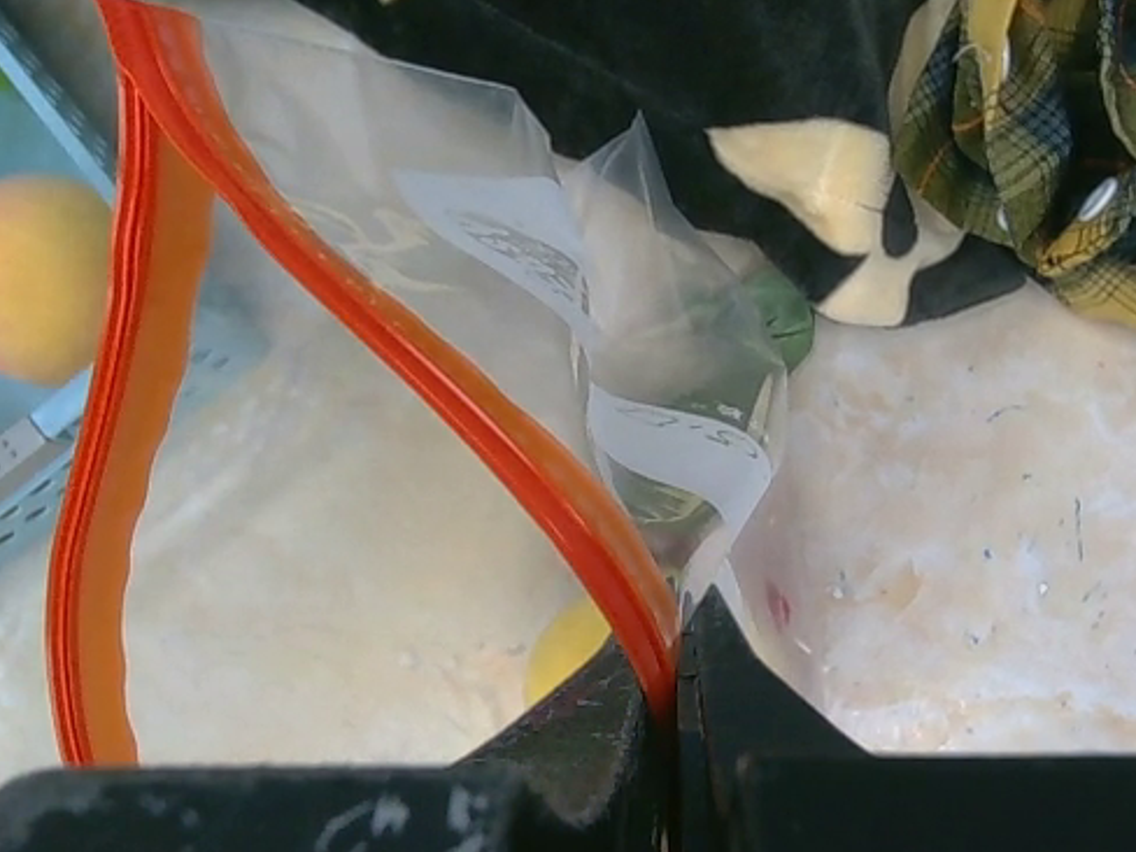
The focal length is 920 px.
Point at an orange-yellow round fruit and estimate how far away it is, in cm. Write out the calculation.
Position in the image: (33, 231)
Opposite edges: (34, 175), (34, 382)
Apparent size = 382 - 175 = 207 px
Physical size ≈ 7.2 cm
Depth = focal length * physical size / apparent size = 920 * 7.2 / 207 = 32.0 cm
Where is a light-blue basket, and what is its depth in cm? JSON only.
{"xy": [12, 485], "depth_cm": 28.9}
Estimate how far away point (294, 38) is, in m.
0.384
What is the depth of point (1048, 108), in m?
0.231
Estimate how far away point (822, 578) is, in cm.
36.4
